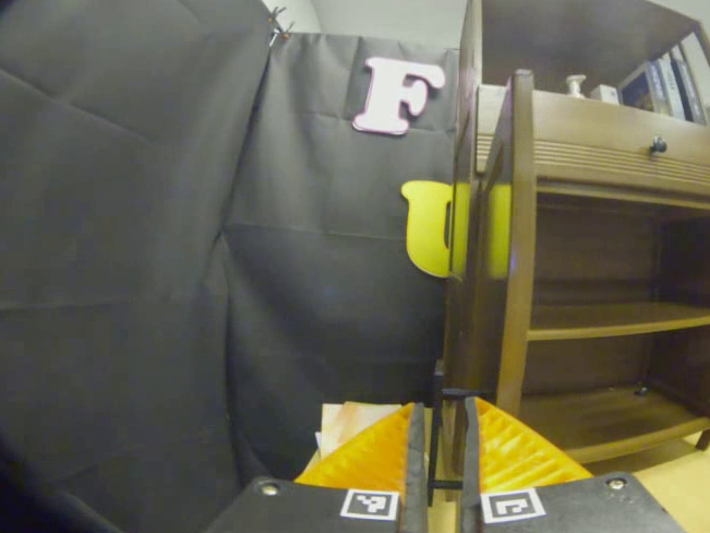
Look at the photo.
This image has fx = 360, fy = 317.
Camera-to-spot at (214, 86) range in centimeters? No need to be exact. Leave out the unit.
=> 85
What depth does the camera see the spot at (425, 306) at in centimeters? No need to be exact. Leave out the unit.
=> 104
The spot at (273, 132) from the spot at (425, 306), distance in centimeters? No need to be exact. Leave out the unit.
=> 80
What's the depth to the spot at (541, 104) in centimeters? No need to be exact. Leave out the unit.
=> 40
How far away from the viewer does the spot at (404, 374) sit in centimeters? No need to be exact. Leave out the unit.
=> 105
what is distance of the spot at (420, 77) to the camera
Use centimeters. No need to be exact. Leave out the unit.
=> 109
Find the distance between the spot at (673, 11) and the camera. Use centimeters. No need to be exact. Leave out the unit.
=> 33
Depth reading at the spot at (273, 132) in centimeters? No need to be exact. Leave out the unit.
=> 105
